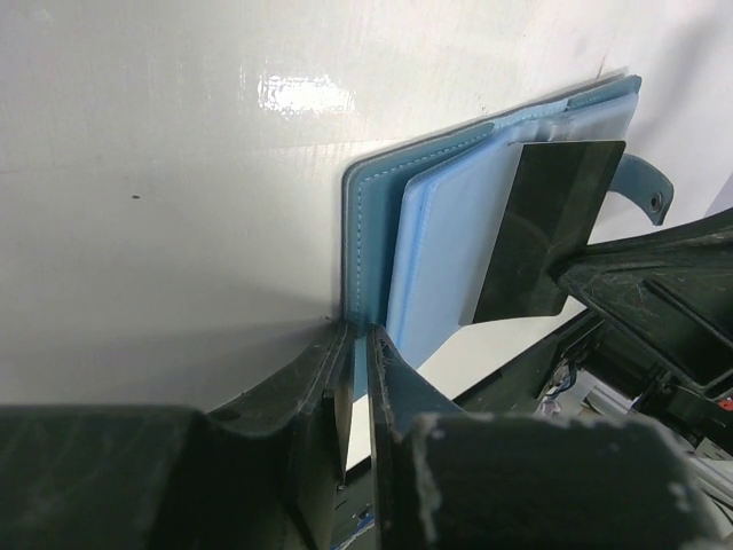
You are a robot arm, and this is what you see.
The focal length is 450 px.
Ranking the point at (217,141) and the point at (603,190) by depth, the farther comes out as the point at (603,190).
The camera is separated from the point at (236,212) by ninety-eight millimetres.
Looking through the camera, the point at (643,205) is about two hundred nineteen millimetres away.
The estimated distance from the point at (92,94) to the point at (704,104) is three hundred seventy millimetres.
